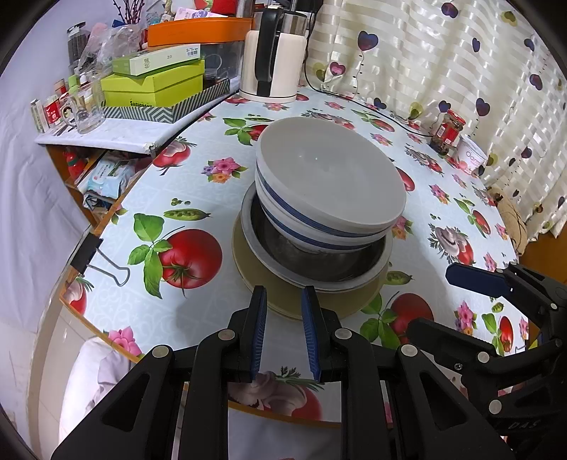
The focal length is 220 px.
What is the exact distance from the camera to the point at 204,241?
21.4 centimetres

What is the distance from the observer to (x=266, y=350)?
0.164 m

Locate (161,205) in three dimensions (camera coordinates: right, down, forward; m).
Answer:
(-0.144, -0.039, 0.231)

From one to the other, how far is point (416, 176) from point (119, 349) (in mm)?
516

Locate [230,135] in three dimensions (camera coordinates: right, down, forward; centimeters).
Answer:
(-8.6, -16.9, 32.7)

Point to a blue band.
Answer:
(298,214)

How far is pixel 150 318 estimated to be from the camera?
0.161 metres

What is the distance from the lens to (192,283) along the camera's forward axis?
18.8 cm

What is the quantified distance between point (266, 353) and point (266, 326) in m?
0.024

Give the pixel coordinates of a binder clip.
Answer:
(89, 255)

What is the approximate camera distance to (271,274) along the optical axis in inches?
6.76

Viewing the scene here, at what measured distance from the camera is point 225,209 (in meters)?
0.240

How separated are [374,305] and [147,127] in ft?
1.554

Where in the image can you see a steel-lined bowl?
[319, 258]

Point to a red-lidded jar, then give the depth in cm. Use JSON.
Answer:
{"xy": [448, 131], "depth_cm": 41.1}

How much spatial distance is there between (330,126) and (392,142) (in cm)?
35.4

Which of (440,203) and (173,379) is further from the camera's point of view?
(440,203)

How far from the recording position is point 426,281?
8.83 inches

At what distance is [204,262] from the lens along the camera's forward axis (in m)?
0.201

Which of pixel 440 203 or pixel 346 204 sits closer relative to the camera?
pixel 346 204

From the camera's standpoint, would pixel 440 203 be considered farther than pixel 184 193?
Yes
